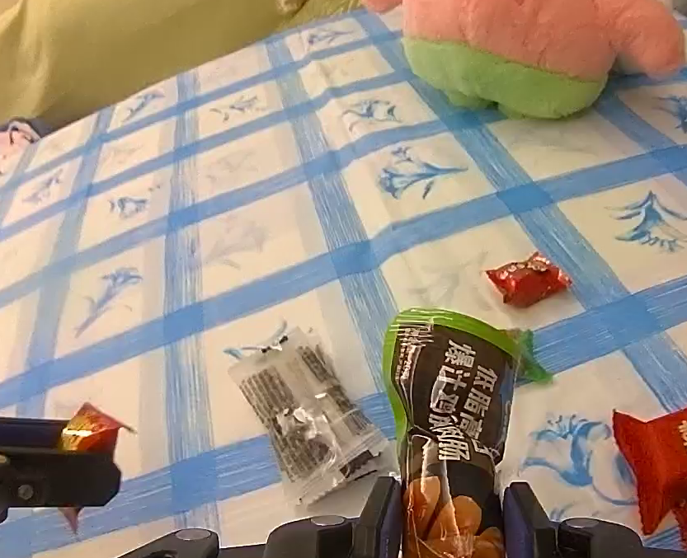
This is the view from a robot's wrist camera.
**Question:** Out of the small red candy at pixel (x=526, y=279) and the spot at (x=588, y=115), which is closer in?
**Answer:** It looks like the small red candy at pixel (x=526, y=279) is nearer.

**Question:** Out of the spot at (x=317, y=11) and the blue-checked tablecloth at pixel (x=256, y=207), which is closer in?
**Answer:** It looks like the blue-checked tablecloth at pixel (x=256, y=207) is nearer.

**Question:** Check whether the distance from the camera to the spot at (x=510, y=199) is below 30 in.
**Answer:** yes

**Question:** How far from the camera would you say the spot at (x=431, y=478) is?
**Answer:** The camera is 13.6 cm from the spot at (x=431, y=478).

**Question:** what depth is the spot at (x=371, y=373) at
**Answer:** Depth: 29.5 cm.

